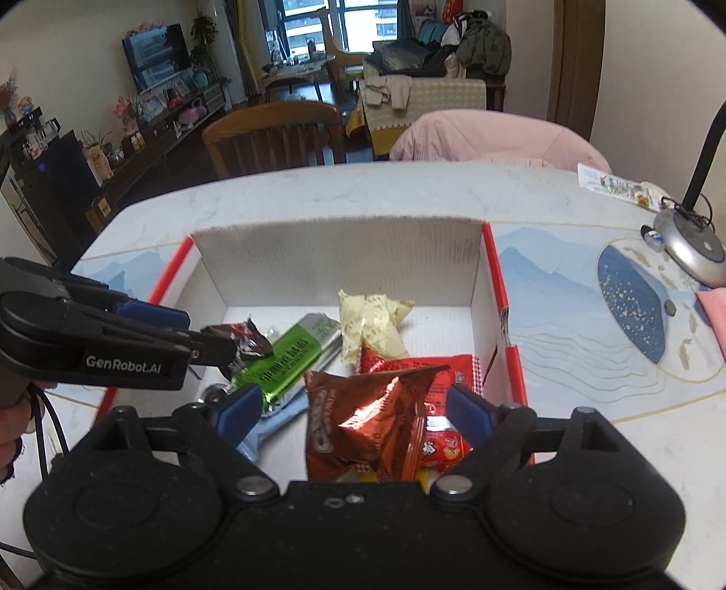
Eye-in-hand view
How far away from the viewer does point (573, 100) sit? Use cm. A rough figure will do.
I'd estimate 147 cm.
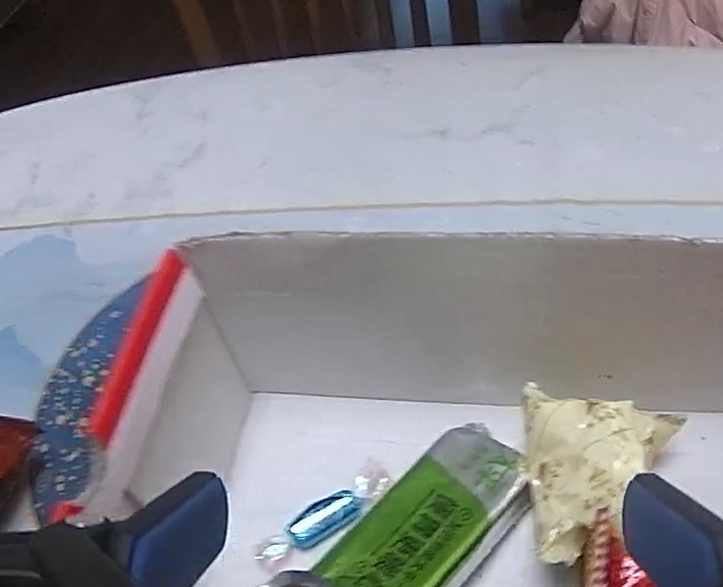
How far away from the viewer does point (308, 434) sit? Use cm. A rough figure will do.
I'd estimate 35 cm.
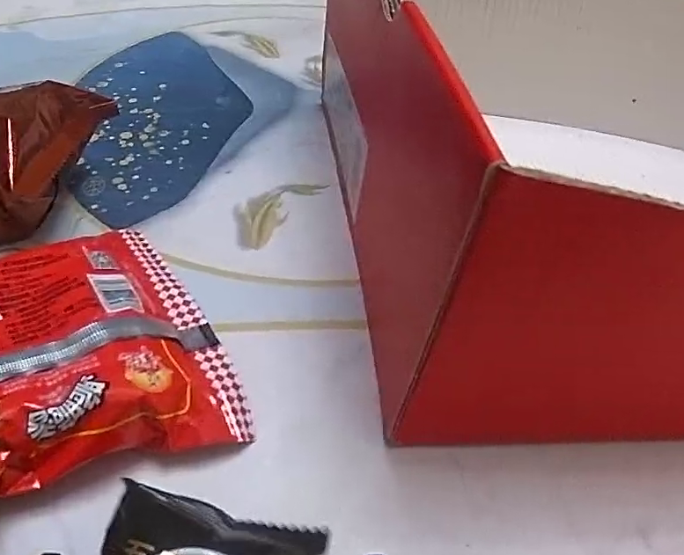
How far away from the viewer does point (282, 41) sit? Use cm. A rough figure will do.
I'd estimate 39 cm.
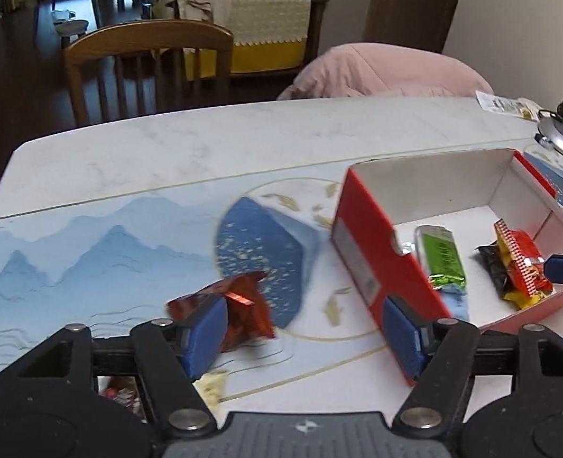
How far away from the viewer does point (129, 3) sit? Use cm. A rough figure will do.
I'd estimate 342 cm.
